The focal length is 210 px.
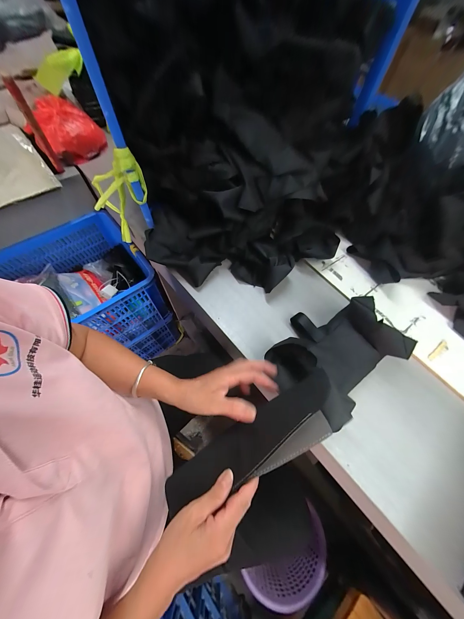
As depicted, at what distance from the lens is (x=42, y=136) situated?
1.869 ft

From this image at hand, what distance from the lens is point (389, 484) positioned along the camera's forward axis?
0.347m

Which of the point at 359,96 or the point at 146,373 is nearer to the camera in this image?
the point at 146,373

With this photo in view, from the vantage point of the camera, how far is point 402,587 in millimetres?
560

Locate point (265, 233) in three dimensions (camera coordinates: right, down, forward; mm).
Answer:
(87, -193, 527)

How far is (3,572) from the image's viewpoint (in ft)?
0.437

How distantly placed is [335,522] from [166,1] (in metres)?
1.268

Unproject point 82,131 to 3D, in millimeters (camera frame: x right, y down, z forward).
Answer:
(-477, -565, 655)

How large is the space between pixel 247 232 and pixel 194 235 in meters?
0.121

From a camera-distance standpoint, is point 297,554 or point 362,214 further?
point 297,554

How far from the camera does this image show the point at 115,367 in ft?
1.129

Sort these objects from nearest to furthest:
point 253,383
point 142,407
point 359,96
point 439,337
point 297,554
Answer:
1. point 253,383
2. point 142,407
3. point 439,337
4. point 359,96
5. point 297,554

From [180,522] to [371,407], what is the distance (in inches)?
14.67

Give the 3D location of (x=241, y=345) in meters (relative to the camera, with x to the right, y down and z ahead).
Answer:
(0.021, 0.078, 0.453)

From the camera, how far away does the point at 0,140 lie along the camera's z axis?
70.8cm

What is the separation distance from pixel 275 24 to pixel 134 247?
2.033ft

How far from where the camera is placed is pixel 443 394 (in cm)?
41.0

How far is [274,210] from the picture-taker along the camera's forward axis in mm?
483

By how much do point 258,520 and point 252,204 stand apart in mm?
1054

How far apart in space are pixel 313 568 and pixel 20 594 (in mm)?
876

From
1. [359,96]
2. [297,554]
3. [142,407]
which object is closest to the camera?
[142,407]

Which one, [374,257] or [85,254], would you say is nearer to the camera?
[374,257]

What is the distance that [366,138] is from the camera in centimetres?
45.4
